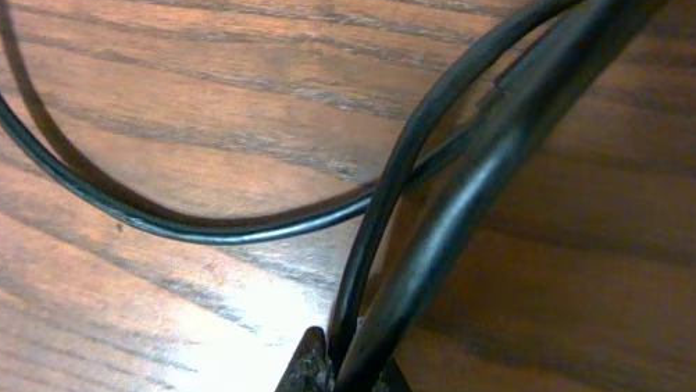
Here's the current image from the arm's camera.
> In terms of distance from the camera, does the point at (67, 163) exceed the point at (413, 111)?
Yes.
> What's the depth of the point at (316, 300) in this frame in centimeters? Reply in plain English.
The estimated depth of the point at (316, 300) from the camera is 10.2 centimetres.
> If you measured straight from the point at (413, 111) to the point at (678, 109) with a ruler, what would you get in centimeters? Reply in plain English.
The distance from the point at (413, 111) to the point at (678, 109) is 5.0 centimetres.
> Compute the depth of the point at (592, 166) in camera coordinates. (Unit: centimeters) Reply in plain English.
The point at (592, 166) lies at roughly 9.0 centimetres from the camera.
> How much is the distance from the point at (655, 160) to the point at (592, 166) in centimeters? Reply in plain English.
Between the point at (655, 160) and the point at (592, 166), the distance is 1.1 centimetres.
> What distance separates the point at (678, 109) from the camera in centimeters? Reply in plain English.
The camera sees the point at (678, 109) at a depth of 8.7 centimetres.
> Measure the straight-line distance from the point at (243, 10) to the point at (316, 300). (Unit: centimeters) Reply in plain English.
From the point at (243, 10) to the point at (316, 300) it is 7.0 centimetres.
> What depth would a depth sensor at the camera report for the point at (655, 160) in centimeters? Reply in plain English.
From the viewpoint of this photo, the point at (655, 160) is 8.8 centimetres away.
